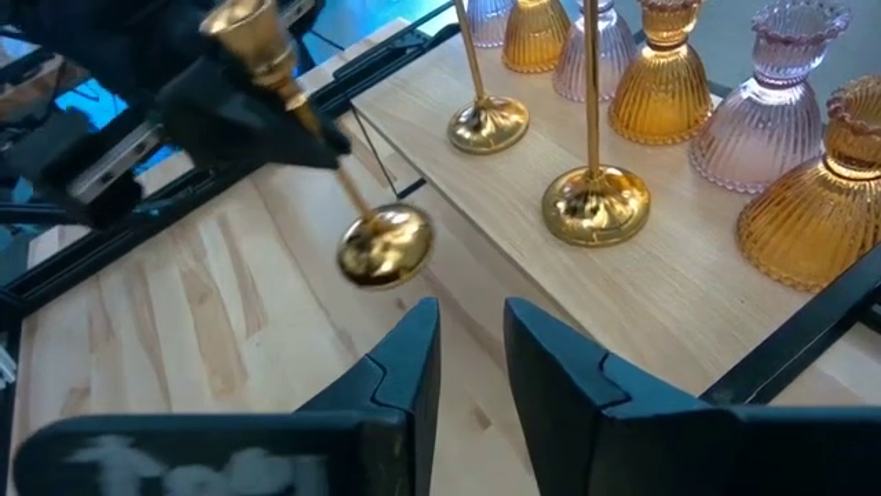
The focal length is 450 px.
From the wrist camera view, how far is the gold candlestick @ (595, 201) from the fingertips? I estimate 19cm.
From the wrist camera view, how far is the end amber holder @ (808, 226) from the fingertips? I estimate 20cm.
